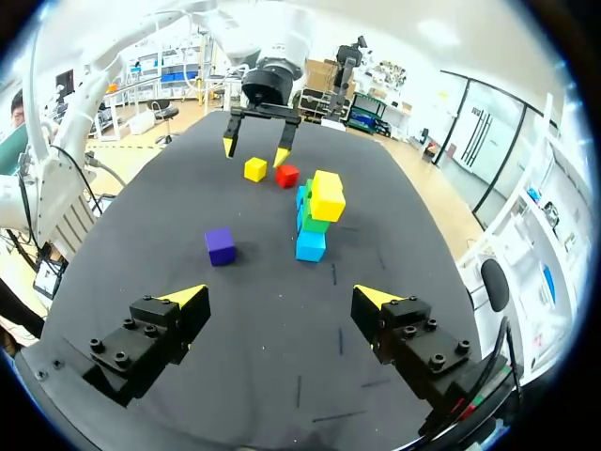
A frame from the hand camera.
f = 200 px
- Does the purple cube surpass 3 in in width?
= no
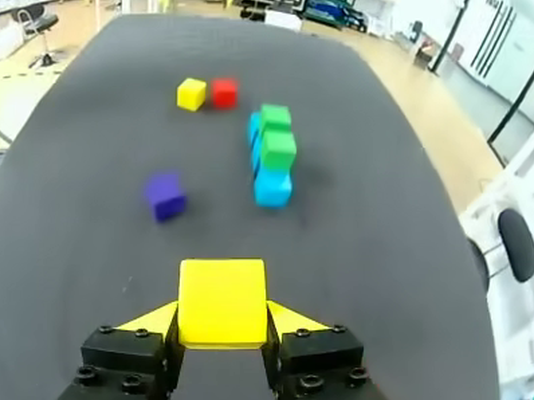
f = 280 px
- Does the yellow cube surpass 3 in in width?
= no
